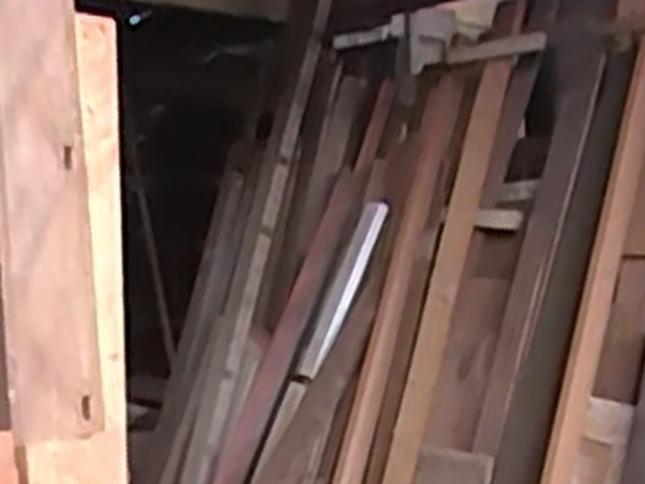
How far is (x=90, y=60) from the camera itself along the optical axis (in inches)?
62.02

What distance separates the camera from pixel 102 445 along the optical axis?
4.554 ft

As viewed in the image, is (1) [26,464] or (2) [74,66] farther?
(2) [74,66]

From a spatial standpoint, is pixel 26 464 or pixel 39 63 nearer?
pixel 26 464

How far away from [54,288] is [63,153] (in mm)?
183

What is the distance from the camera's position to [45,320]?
4.577ft

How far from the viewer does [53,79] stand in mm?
1445

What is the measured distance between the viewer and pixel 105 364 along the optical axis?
4.825ft

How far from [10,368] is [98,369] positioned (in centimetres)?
14.0

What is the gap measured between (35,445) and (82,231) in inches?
12.14

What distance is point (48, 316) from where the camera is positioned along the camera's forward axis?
139.9cm

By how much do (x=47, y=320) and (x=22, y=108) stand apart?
281 mm

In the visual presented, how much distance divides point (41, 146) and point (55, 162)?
28mm

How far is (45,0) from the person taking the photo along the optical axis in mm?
1467

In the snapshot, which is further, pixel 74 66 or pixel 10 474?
pixel 74 66

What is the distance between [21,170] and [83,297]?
18.9 cm

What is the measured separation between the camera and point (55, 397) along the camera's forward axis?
1382mm

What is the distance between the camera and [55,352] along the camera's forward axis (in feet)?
4.589

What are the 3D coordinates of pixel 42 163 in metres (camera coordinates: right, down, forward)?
(-0.369, -0.103, 1.427)

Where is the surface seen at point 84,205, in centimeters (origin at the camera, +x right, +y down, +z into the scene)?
(-32.7, -5.0, 149.3)

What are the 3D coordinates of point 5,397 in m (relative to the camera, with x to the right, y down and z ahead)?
(-0.390, 0.191, 1.320)
